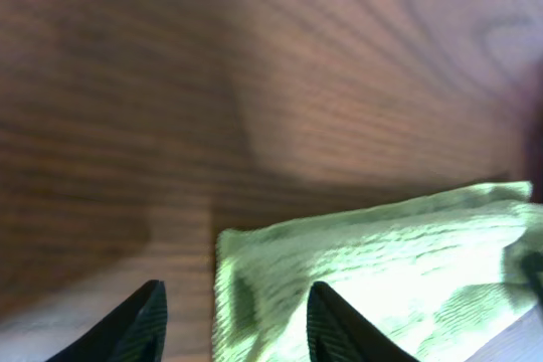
Q1. How far does the arm still need to advance before the fingertips are even with the green cloth at (417, 257)? Tell me briefly.
A1. 64 millimetres ahead.

Q2. Estimate how far the green cloth at (417, 257) sits to the left or right of the gripper tips. Tell me briefly.
A2. About 97 millimetres to the right.

